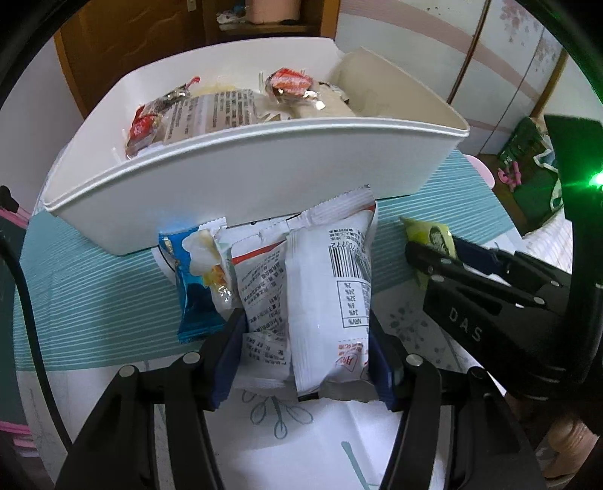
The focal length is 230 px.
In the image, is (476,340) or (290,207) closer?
(476,340)

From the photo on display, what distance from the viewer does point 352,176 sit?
145mm

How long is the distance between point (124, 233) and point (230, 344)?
0.369 feet

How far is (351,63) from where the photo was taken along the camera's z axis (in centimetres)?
22.9

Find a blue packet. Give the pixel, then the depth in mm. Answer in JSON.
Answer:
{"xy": [196, 287], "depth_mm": 123}

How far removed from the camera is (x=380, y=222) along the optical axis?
0.588 ft

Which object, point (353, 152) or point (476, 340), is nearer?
point (476, 340)

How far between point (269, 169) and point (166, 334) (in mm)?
123

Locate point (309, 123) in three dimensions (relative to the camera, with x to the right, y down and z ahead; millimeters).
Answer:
(4, -62, 97)

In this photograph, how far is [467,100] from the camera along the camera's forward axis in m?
0.836

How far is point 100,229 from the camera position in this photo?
11.0cm

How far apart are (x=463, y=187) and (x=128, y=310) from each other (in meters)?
0.349

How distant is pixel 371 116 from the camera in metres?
0.234

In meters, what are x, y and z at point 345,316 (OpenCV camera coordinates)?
(0.017, 0.023, 0.085)

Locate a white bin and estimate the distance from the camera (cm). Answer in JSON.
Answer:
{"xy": [264, 162], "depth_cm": 11.3}

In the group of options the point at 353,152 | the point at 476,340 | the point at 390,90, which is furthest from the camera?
the point at 390,90

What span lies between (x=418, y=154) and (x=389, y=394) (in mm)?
146

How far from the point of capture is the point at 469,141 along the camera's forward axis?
1.184 m

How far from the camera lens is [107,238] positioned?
0.122 meters
